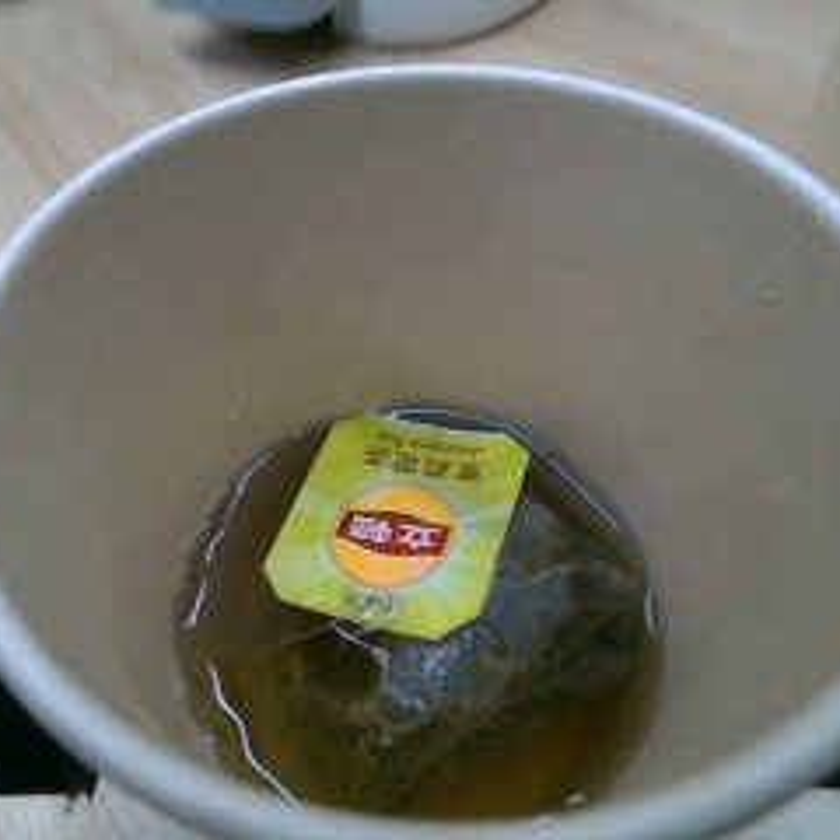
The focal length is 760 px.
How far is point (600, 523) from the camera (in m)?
0.081
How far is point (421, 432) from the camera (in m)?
0.087
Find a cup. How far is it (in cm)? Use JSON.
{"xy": [498, 239], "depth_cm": 7.3}
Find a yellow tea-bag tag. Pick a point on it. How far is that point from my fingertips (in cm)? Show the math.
Where the fingertips would meet: at (380, 464), depth: about 11.2 cm
Yellow tea-bag tag: at (386, 551), depth: about 8.0 cm
Forward = object depth - fingertip depth = 8.0 - 11.2 = -3.2 cm
Right of the fingertips: about -0.2 cm
Down from the fingertips: about 0.7 cm
Distance = sqrt(forward^2 + right^2 + down^2) = sqrt((-3.2)^2 + (-0.2)^2 + 0.7^2) = 3.3 cm
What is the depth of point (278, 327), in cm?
8.0
